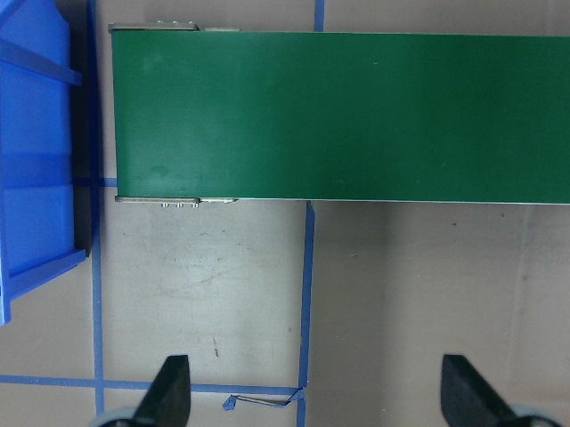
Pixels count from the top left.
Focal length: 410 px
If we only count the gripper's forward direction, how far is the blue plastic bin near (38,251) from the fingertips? 22.9cm
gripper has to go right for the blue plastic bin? nope
